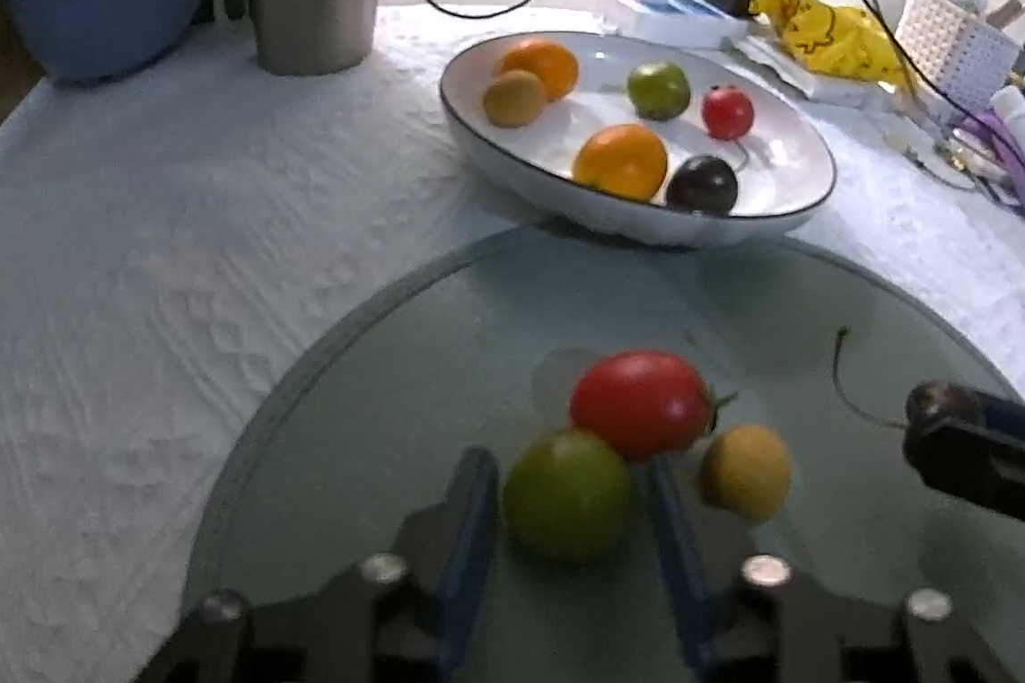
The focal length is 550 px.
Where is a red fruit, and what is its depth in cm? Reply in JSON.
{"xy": [730, 112], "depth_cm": 24.9}
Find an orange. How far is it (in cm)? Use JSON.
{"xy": [625, 161], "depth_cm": 18.1}
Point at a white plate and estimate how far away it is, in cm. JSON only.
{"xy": [789, 173], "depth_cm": 23.5}
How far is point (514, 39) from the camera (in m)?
0.255
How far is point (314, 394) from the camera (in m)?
0.137
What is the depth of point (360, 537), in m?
0.115
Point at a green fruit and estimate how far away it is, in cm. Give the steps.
Pixel: (570, 489)
Endpoints: (511, 470), (627, 522)
Size in pixels = sqrt((627 - 511)^2 + (522 - 470)^2) = 127 px
True size: about 2.7 cm
Depth = focal length * true size / size in pixels = 550 * 2.7 / 127 = 11.7 cm
